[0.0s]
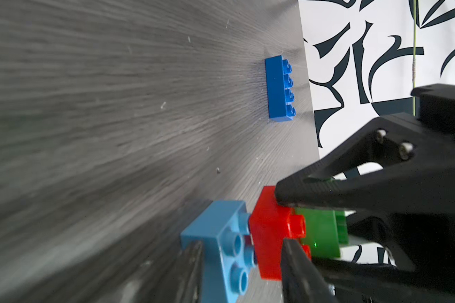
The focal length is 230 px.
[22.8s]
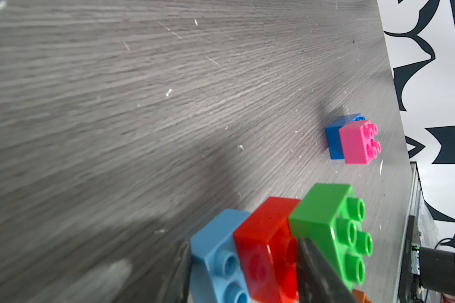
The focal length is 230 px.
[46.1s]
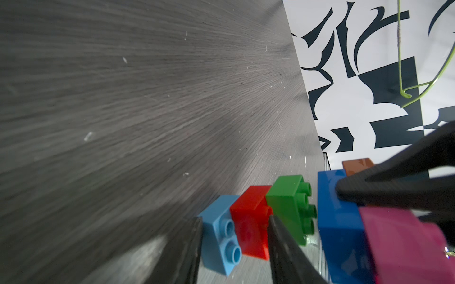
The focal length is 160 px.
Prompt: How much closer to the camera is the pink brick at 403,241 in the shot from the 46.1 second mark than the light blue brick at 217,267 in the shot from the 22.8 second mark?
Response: 2.7 cm.

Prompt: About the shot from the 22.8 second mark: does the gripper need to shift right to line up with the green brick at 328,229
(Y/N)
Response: Y.

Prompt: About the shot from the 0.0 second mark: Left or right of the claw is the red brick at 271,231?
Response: Right.

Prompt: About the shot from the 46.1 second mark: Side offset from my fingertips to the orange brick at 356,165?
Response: Right 8.8 cm.

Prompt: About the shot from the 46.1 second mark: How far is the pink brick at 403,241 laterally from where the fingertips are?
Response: Right 6.0 cm.

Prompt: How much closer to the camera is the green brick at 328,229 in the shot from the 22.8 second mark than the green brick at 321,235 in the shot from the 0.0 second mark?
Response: 2.5 cm.

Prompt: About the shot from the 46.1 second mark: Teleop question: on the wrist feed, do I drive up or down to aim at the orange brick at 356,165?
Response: Up.

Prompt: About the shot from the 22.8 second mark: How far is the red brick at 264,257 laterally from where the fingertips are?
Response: Right 0.9 cm.

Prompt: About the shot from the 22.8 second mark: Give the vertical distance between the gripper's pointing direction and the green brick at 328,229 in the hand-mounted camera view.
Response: Up 1.9 cm.

